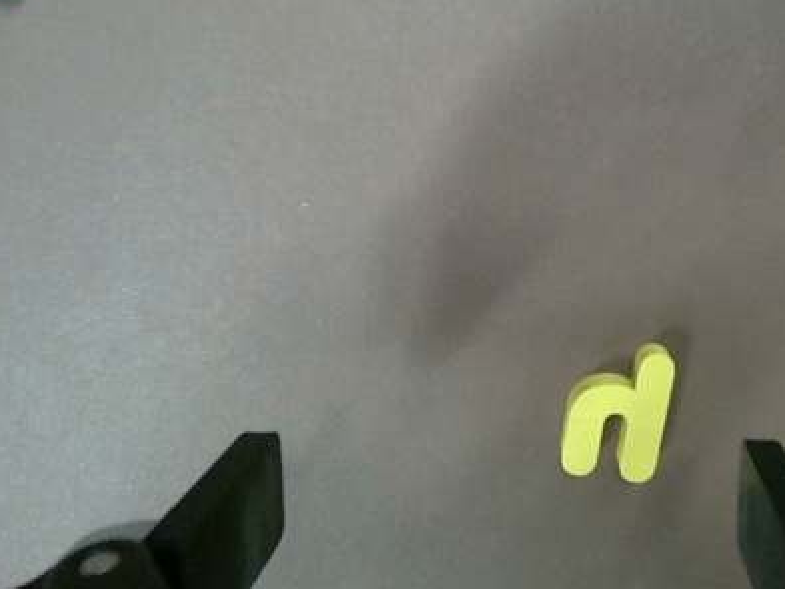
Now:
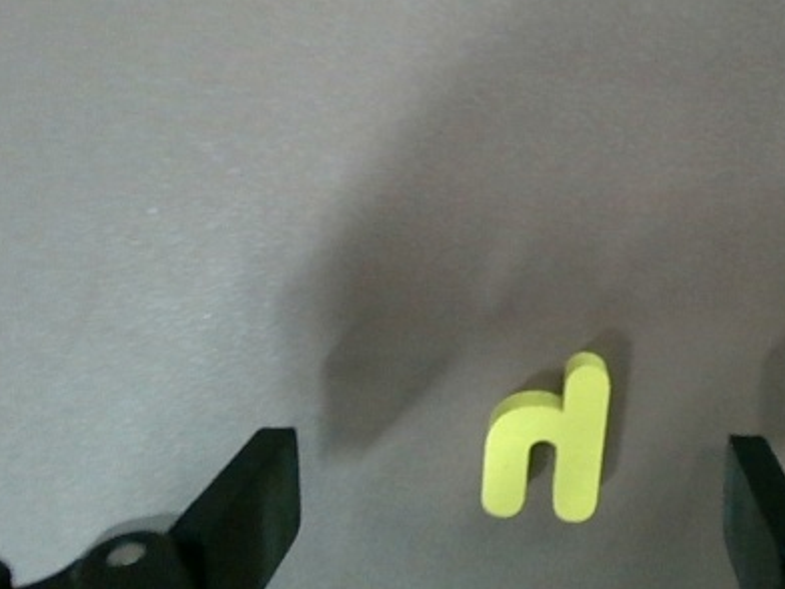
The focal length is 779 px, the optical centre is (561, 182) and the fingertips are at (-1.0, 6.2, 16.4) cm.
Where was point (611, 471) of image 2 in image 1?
[671, 441]
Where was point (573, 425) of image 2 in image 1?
[642, 402]
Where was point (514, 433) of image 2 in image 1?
[591, 407]
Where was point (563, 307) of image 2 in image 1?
[638, 304]
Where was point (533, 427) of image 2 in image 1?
[608, 402]
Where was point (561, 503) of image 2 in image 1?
[627, 467]
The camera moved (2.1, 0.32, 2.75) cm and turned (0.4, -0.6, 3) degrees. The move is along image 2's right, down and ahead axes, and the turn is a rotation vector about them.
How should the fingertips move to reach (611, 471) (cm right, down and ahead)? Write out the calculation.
Same point in image 1: (671, 441)
Lens distortion: small
Corrected for the turn = (671, 441) rotated by (-0.4, 0.6, -3) degrees = (693, 441)
Shift in x = 693 - 611 = 82 px
Pixels from centre = 693 - 561 = 132 px
Depth = (focal length · move right - pixels from centre · move ahead) / shift = (779 · 2.1 - 132 · 2.75) / 82 = (1635.9 - 363) / 82 = 1272.9 / 82 = 15.5 cm
Right of the camera = (x - centre x) · depth / focal length = (611 - 561) · 15.5 / 779 = 1.0 cm
Down from the camera = (y - centre y) · depth / focal length = (471 - 182) · 15.5 / 779 = 5.8 cm
From the fingertips = (right, down, depth) - fingertips = (1.0, 5.8, 15.5) - (-1.0, 6.2, 16.4) = (2.0, -0.4, -0.9) cm
If I closed now, would that point be between the fingertips? maybe
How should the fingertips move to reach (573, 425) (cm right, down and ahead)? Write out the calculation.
Same point in image 1: (642, 402)
Lens distortion: small
Corrected for the turn = (642, 402) rotated by (-0.4, 0.6, -3) degrees = (662, 403)
Shift in x = 662 - 573 = 89 px
Pixels from centre = 662 - 561 = 101 px
Depth = (focal length · move right - pixels from centre · move ahead) / shift = (779 · 2.1 - 101 · 2.75) / 89 = (1635.9 - 277.75) / 89 = 1358.15 / 89 = 15.3 cm
Right of the camera = (x - centre x) · depth / focal length = (573 - 561) · 15.3 / 779 = 0.2 cm
Down from the camera = (y - centre y) · depth / focal length = (425 - 182) · 15.3 / 779 = 4.8 cm
From the fingertips = (right, down, depth) - fingertips = (0.2, 4.8, 15.3) - (-1.0, 6.2, 16.4) = (1.2, -1.4, -1.1) cm
If I closed now, would that point be between the fingertips? maybe
